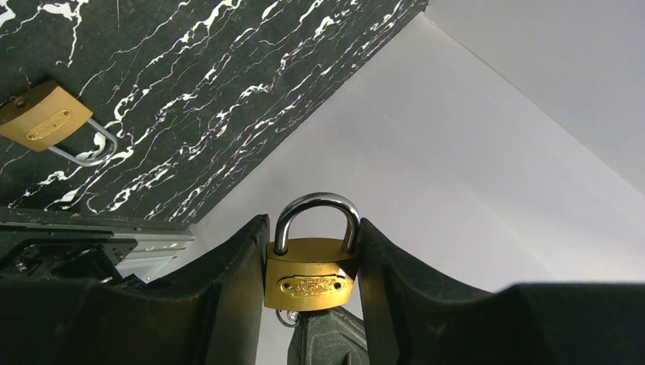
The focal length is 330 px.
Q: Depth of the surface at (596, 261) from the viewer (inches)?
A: approximately 24.8 inches
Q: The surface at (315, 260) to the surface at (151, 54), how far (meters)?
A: approximately 0.286 meters
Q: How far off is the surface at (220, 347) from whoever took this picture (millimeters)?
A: approximately 76 millimeters
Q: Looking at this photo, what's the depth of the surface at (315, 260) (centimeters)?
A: approximately 12.8 centimeters
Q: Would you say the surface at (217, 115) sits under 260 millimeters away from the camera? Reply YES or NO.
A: NO
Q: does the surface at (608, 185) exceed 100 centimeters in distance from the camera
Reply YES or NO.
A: NO
